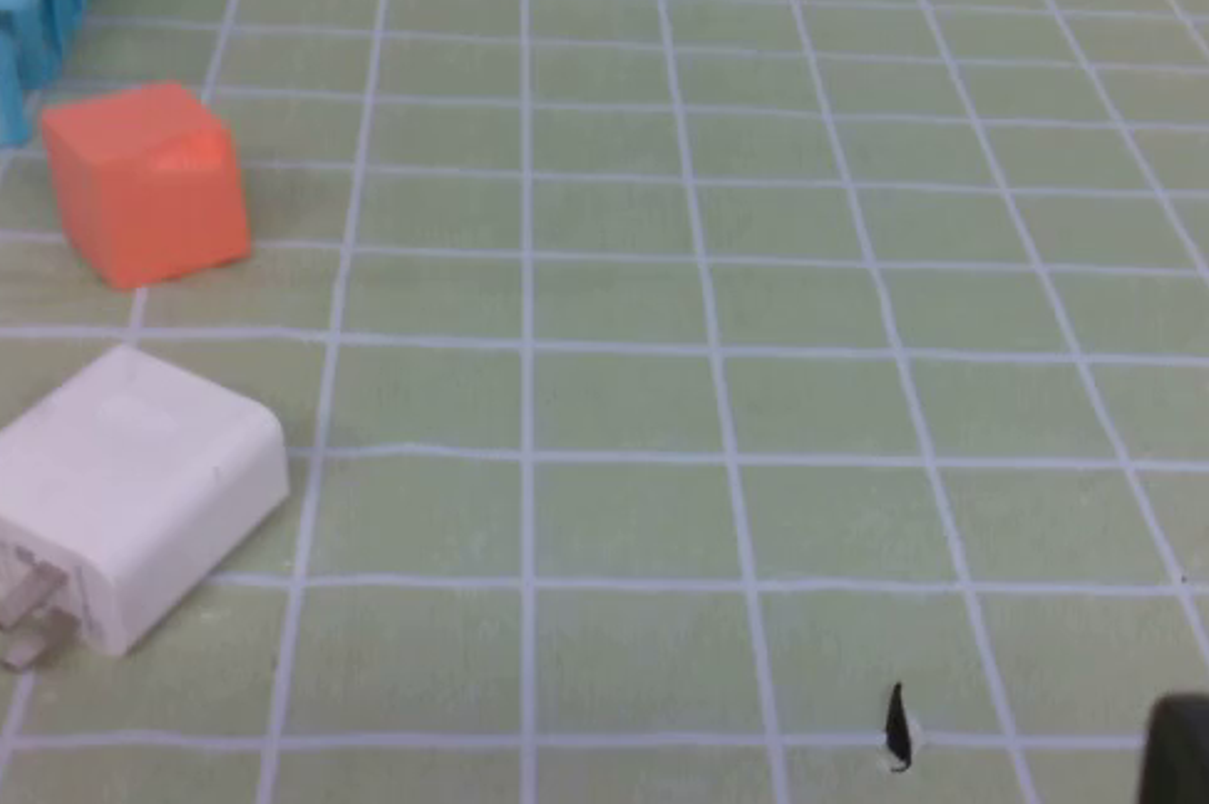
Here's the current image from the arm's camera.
Quick check: is the orange cube at <150, 182> more than 3.7 cm wide? Return JSON.
Answer:
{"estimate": true}
Which way sideways should the white charger plug move so that it sits halfway across the photo horizontally? Return JSON.
Answer:
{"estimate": "right"}
As the frame is displayed, does the orange cube at <150, 182> sit down or up from the white charger plug? Return JSON.
Answer:
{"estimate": "up"}
Does the orange cube at <150, 182> need to be pushed right or left to be horizontally centred in the photo? Return JSON.
Answer:
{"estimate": "right"}
